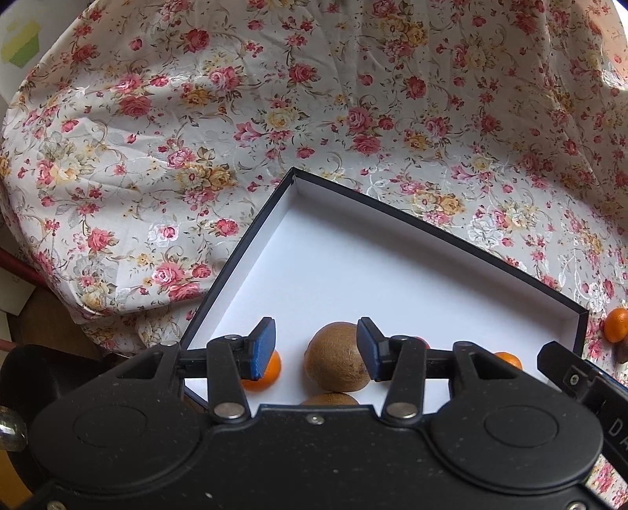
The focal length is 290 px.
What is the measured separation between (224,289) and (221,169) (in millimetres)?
117

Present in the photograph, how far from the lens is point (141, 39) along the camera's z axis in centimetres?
16.9

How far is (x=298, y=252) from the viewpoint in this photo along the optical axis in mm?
264

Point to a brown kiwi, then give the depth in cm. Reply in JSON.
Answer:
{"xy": [338, 363], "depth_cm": 18.5}

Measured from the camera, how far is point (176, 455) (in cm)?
4.2

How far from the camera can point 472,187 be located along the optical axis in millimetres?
293

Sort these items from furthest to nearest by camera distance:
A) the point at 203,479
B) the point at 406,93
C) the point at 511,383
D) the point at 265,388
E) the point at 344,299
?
the point at 406,93 > the point at 344,299 > the point at 265,388 > the point at 511,383 > the point at 203,479

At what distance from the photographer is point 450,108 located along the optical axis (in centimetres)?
27.7

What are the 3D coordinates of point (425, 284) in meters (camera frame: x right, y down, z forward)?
(0.094, 0.025, 0.243)

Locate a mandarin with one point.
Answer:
[265, 375]

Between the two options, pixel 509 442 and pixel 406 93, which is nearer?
pixel 509 442

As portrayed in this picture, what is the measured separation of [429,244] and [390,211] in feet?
0.15

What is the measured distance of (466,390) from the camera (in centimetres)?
6.3

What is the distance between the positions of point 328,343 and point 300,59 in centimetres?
25.3

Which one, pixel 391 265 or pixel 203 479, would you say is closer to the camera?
pixel 203 479

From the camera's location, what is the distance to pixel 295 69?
242 mm

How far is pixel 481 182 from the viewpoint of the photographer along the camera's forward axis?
29.5 centimetres

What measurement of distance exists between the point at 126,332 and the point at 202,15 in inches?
13.15

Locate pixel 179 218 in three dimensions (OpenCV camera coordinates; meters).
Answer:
(-0.134, -0.036, 0.262)
